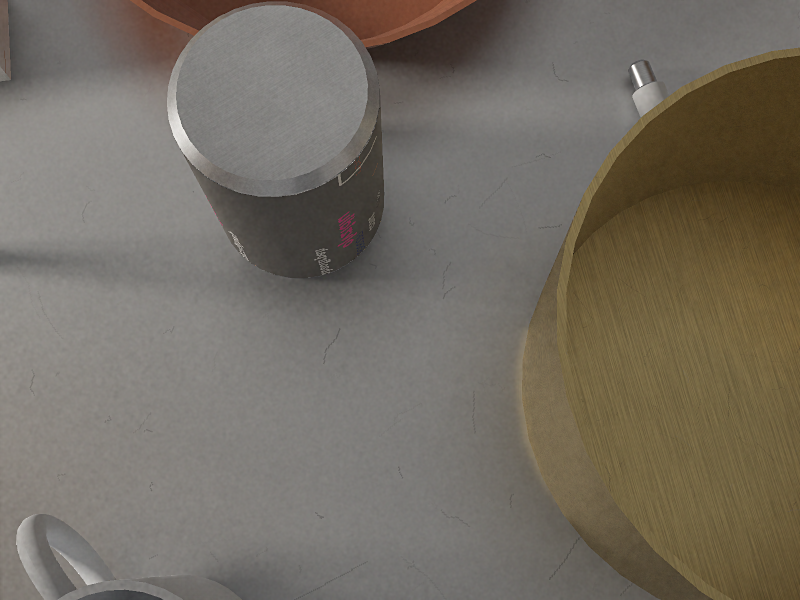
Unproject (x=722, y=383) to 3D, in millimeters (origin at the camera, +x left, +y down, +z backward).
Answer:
(-138, 36, -417)

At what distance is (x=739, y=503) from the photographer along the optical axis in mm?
404

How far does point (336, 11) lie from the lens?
462 millimetres

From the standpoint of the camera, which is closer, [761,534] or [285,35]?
[285,35]

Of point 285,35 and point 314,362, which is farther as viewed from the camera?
point 314,362

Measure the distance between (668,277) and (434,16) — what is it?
0.153m

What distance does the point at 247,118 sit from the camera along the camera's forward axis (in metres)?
0.333

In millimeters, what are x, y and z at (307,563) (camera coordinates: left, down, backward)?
(38, 108, -402)

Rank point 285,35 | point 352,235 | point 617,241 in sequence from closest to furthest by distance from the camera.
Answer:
point 285,35 < point 352,235 < point 617,241

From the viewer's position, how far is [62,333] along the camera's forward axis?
42.7cm

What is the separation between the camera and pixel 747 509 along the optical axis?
1.325 ft

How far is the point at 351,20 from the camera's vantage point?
0.461 metres

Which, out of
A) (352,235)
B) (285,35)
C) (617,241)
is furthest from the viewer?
(617,241)

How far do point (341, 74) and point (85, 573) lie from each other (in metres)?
0.212

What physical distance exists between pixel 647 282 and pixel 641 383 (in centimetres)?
4.5

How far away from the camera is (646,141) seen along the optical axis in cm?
35.0

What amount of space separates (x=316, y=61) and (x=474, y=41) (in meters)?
0.145

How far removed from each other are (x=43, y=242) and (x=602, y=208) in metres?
0.245

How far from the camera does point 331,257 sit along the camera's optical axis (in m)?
0.409

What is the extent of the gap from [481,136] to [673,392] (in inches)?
5.65

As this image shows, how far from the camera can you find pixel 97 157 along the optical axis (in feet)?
1.468

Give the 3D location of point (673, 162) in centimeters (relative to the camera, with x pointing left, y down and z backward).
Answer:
(-11.3, -5.7, -40.4)
